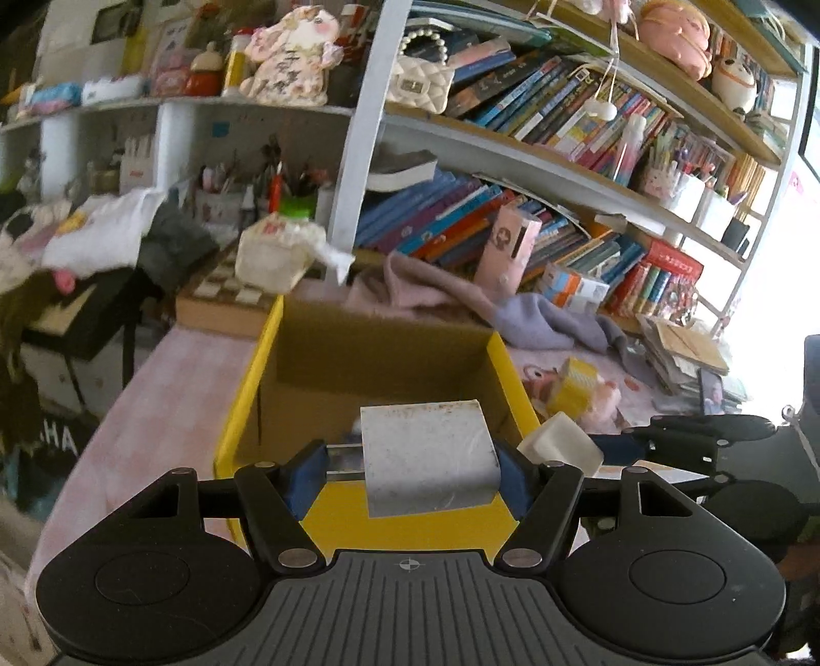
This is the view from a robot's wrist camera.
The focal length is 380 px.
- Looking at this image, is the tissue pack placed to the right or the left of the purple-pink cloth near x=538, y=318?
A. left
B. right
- A
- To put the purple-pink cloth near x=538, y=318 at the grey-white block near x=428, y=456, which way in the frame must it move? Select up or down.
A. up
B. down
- B
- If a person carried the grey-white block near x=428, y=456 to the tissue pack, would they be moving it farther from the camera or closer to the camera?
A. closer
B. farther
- B
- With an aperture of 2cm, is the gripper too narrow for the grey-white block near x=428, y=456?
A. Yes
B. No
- A
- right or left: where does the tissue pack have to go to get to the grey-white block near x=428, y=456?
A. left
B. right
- B
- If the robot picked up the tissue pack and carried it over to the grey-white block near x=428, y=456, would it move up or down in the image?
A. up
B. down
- B
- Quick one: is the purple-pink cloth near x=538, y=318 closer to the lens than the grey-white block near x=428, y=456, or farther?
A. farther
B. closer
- A
